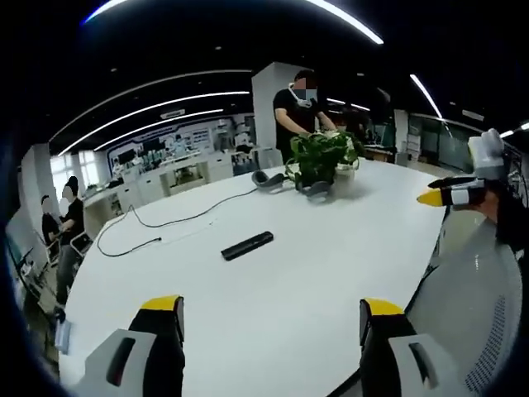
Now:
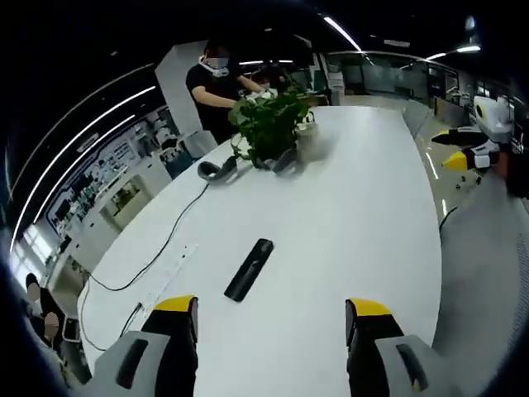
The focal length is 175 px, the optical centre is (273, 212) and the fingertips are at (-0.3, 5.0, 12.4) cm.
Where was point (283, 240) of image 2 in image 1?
[284, 237]
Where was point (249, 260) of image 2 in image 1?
[251, 240]
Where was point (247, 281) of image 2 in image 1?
[242, 251]
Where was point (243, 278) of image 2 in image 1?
[240, 248]
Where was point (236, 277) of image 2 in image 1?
[236, 246]
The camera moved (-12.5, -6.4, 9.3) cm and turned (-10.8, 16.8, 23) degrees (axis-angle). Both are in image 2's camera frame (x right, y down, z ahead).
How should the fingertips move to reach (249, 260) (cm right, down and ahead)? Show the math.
Same point in image 1: (251, 240)
Lens distortion: small
Without the rotation = (251, 240) rotated by (10.8, -16.8, -23) degrees = (205, 226)
Disparity in x = 205 - 249 = -44 px
Pixels from centre = 205 - 273 = -68 px
Depth = (focal length * move right - pixels from centre * move ahead) / disparity = (175 * (-12.5) - (-68) * 9.3) / (-44) = (-2187.5 - (-632.4)) / (-44) = -1555.1 / (-44) = 35.3 cm
Right of the camera: about -5.0 cm
Down from the camera: about 9.9 cm
From the fingertips = (right, down, depth) - fingertips = (-5.0, 9.9, 35.3) - (-0.3, 5.0, 12.4) = (-4.7, 4.9, 22.9) cm
Between the fingers? no
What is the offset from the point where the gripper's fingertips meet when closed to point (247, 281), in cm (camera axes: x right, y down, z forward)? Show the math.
Same point in image 1: (242, 251)
Lens distortion: small
Without the rotation = (242, 251) rotated by (10.8, -16.8, -23) degrees = (201, 240)
Disparity in x = 201 - 247 = -46 px
Pixels from centre = 201 - 273 = -72 px
Depth = (focal length * move right - pixels from centre * move ahead) / disparity = (175 * (-12.5) - (-72) * 9.3) / (-46) = (-2187.5 - (-669.6)) / (-46) = -1517.9 / (-46) = 33.0 cm
Right of the camera: about -5.3 cm
Down from the camera: about 14.0 cm
From the fingertips = (right, down, depth) - fingertips = (-5.3, 14.0, 33.0) - (-0.3, 5.0, 12.4) = (-5.0, 9.0, 20.6) cm
Between the fingers? no
